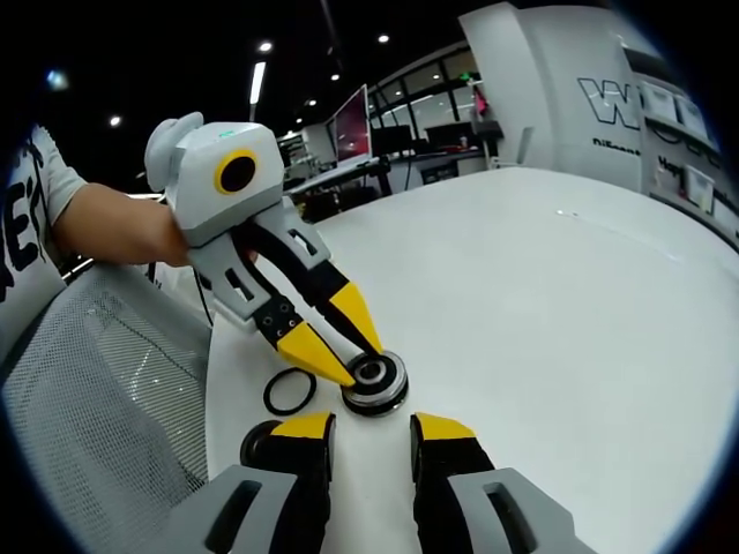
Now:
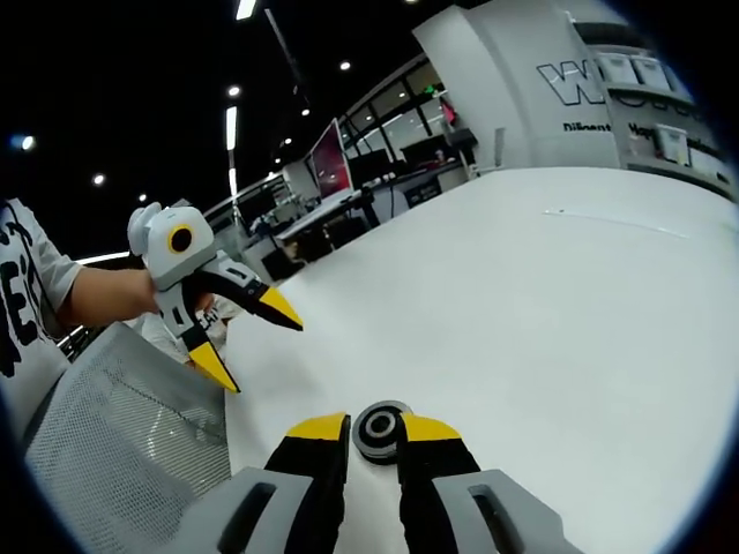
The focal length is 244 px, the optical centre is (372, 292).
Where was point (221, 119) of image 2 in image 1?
[247, 73]
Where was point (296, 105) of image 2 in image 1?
[326, 68]
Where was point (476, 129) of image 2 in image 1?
[504, 124]
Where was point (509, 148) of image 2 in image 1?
[534, 148]
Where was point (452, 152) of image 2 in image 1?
[476, 141]
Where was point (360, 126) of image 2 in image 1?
[389, 98]
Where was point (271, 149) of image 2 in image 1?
[295, 108]
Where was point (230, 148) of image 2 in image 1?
[252, 102]
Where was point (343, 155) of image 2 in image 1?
[367, 122]
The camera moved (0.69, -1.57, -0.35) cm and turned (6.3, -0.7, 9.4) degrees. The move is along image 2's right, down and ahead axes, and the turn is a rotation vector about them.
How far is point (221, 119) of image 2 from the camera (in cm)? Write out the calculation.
In image 1: (247, 73)
Lens distortion: too large to triangulate
Depth by eye ≈ 196.8 cm
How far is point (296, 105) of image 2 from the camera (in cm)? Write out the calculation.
In image 1: (326, 68)
Lens distortion: too large to triangulate
Depth by eye ≈ 259.7 cm
